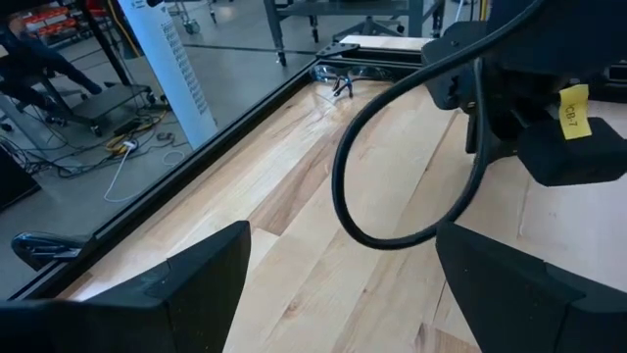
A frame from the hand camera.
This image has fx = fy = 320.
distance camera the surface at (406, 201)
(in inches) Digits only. 12.2
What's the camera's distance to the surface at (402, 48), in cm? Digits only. 55.7
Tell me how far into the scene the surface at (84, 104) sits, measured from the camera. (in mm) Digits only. 2627
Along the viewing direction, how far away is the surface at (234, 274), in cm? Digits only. 9.1
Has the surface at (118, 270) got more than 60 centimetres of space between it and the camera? nope
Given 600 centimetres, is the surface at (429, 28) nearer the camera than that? yep
